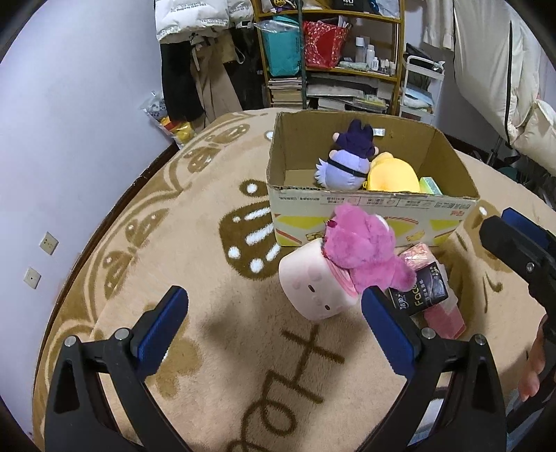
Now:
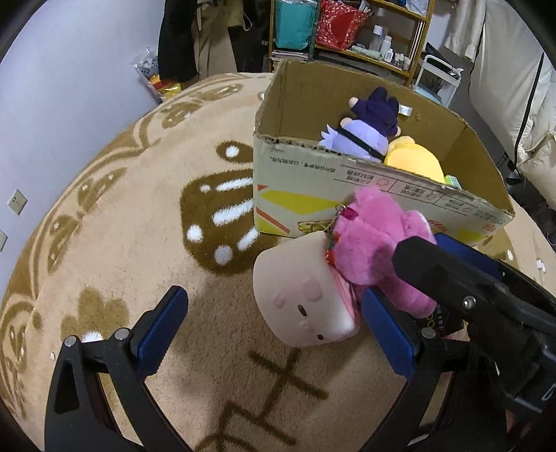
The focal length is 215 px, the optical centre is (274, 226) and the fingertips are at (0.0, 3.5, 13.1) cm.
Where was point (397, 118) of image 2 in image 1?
[373, 141]
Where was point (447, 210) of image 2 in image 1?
[409, 208]
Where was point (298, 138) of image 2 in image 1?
[297, 177]
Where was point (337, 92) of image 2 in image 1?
[323, 129]
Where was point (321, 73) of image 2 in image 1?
[308, 118]
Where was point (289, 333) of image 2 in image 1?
[307, 309]
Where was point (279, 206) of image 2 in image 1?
[291, 226]
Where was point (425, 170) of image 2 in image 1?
[399, 179]
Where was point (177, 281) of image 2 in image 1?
[225, 288]
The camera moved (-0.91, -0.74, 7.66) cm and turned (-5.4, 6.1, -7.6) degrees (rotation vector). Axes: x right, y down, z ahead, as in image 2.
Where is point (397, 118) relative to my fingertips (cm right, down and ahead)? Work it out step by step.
In image 1: (373, 141)
Lens distortion: too large to triangulate
Depth by eye: about 20.1 cm
Right of the camera: about 14.6 cm
Down from the camera: about -12.9 cm
Offset = (right, down, depth) - fingertips = (14.6, -12.9, 20.1) - (0.0, 3.5, 13.1) = (14.6, -16.4, 7.0) cm
Would closing now pinch that exact spot? no
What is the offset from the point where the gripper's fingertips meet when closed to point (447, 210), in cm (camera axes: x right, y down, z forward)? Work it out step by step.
In image 1: (409, 208)
Lens distortion: too large to triangulate
Depth by eye: about 11.8 cm
Right of the camera: about 12.5 cm
Down from the camera: about -1.2 cm
Offset = (right, down, depth) - fingertips = (12.5, -1.2, 11.8) - (0.0, 3.5, 13.1) = (12.5, -4.7, -1.3) cm
Would closing now pinch that exact spot? no
